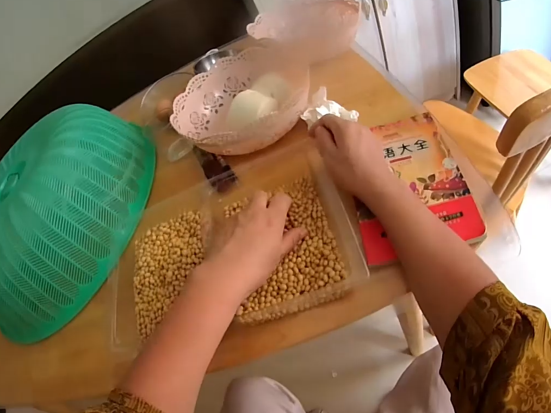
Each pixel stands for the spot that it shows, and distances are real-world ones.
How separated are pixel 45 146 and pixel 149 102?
254 mm

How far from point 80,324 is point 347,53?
2.232 ft

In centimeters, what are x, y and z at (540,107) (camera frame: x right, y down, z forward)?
(27.1, -10.5, 25.0)

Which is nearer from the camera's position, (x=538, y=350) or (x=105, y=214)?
(x=538, y=350)

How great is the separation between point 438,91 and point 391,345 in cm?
123.3

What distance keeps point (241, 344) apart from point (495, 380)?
0.885 ft

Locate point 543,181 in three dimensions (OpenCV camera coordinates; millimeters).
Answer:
(1011, -111, 957)

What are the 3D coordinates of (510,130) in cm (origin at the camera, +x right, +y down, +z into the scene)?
(24.3, -8.2, 27.8)

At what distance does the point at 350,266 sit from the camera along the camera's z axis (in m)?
0.36

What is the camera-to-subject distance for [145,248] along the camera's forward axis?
1.493ft

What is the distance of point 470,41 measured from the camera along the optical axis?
1.19m

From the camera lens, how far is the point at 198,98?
23.36 inches

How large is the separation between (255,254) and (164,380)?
5.96 inches

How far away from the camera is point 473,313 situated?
0.24 metres

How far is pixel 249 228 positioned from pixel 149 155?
0.38 m

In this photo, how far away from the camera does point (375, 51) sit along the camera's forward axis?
1162 mm

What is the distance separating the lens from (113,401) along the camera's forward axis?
0.24 m

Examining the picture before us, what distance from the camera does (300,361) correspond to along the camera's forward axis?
1110mm

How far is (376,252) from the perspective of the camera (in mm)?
365
